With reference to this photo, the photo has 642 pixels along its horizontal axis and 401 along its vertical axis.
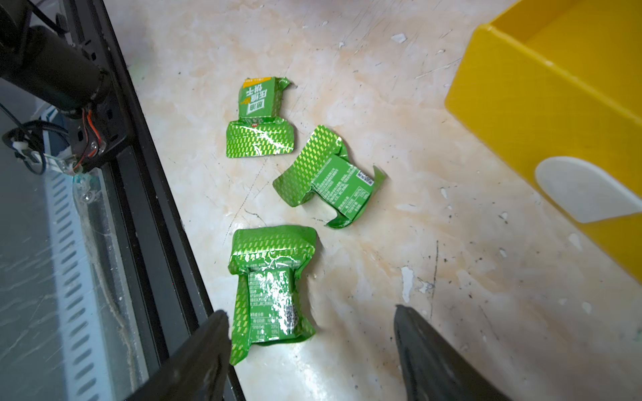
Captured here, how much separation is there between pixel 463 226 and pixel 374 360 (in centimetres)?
10.5

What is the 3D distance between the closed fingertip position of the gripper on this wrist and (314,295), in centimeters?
7.4

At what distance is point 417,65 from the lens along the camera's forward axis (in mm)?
203

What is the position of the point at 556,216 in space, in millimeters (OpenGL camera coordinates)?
(162, -15, -149)

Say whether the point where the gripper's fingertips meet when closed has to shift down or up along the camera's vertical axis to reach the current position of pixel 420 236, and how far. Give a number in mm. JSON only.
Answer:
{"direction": "up", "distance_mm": 21}

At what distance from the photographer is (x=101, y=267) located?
0.679 feet

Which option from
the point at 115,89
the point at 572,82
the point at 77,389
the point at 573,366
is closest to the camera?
the point at 572,82

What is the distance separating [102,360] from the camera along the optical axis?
18.0 cm

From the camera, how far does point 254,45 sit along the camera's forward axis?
0.834ft

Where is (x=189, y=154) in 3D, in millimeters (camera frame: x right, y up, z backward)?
(-127, 36, -230)

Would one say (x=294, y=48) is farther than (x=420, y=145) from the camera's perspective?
Yes

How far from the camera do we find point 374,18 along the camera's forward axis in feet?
0.749

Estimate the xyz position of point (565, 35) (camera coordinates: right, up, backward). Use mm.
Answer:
(201, 116, -178)

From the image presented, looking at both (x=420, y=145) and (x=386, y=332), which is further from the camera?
(x=420, y=145)

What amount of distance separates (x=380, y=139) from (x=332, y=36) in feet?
0.400

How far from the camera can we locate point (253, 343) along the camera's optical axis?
0.150m

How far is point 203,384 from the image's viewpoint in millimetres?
77

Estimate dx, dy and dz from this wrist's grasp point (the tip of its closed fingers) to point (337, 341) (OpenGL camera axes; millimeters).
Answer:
(16, -45, -60)

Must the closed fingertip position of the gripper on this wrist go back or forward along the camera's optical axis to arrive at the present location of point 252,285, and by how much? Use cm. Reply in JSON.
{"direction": "forward", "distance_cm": 6.6}

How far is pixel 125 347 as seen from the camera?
7.05 inches

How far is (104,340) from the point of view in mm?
185

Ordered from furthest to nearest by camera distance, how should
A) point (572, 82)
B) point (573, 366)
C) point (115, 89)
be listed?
point (115, 89) > point (573, 366) > point (572, 82)

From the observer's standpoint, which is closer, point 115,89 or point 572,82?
point 572,82

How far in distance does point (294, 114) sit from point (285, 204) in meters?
0.083

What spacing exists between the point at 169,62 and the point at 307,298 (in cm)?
30.5

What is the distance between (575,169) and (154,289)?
0.296 meters

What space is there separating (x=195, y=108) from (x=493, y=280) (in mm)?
301
